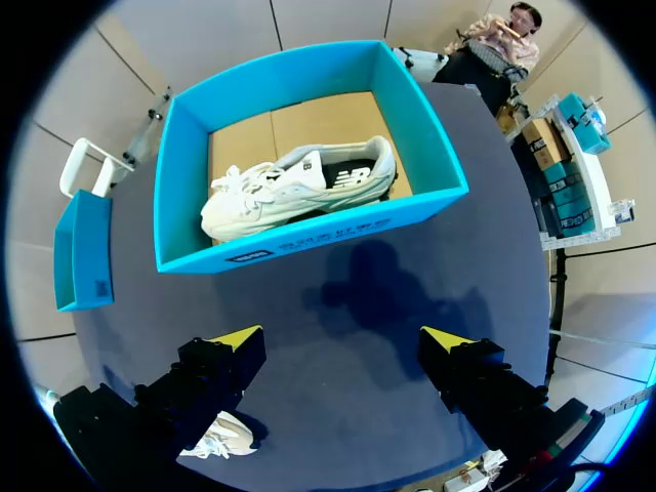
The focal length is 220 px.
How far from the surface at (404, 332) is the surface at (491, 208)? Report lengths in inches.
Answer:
11.4 inches
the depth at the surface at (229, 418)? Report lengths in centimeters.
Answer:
27.9 centimeters
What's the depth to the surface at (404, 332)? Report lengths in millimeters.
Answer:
323 millimeters
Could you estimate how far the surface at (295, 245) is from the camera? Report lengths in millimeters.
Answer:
269 millimeters
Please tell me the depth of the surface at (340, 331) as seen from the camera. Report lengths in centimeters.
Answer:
32.2 centimeters
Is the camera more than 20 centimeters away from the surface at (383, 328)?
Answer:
yes
